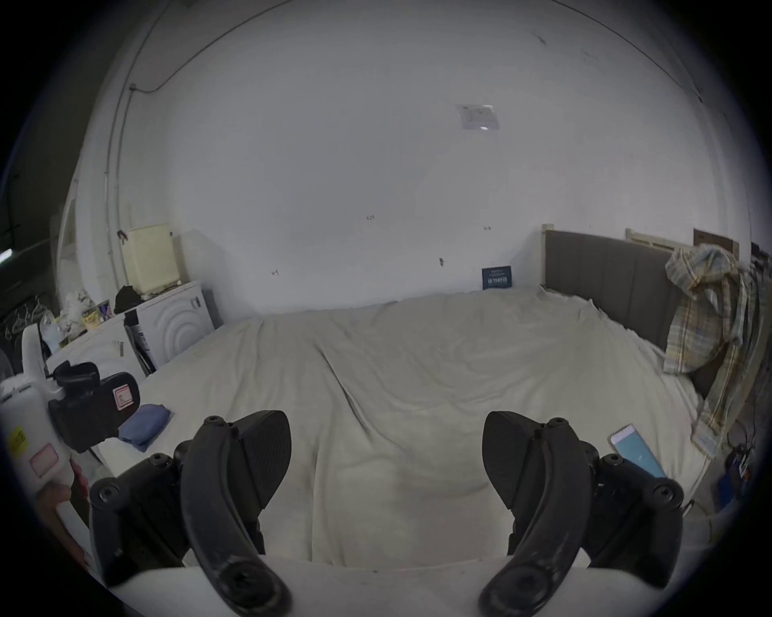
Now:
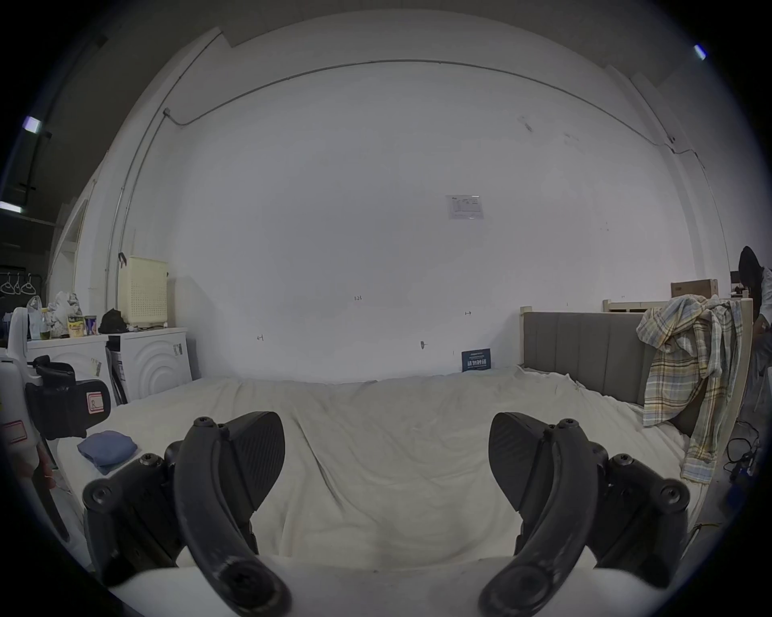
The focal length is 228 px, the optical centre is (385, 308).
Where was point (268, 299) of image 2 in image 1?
[278, 232]
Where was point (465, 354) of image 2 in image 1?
[485, 272]
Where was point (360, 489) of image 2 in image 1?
[388, 416]
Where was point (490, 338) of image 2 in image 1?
[511, 255]
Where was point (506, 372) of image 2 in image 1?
[527, 291]
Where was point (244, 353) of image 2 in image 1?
[261, 291]
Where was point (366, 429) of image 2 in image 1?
[390, 352]
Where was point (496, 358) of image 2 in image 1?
[517, 277]
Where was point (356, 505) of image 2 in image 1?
[385, 434]
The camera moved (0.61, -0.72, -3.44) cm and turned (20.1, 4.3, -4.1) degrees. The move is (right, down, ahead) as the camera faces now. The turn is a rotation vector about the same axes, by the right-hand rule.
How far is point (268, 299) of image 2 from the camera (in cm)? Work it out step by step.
In image 1: (278, 232)
Lens distortion: too large to triangulate
Estimated depth ≈ 128.3 cm
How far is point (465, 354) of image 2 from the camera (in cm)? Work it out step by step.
In image 1: (485, 272)
Lens distortion: small
Corrected for the turn = (485, 272) rotated by (-20.1, -4.3, 4.1) degrees = (466, 359)
Disparity in y = 359 - 354 = 5 px, too small to triangulate
Estimated depth ≈ 123.0 cm
